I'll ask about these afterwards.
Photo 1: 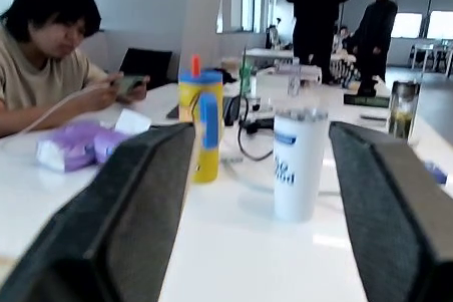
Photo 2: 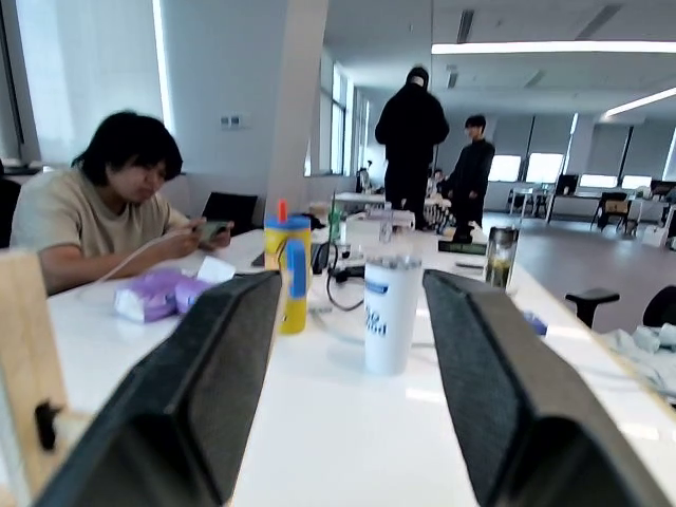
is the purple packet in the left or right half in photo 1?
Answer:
Left
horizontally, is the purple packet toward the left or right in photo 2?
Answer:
Left
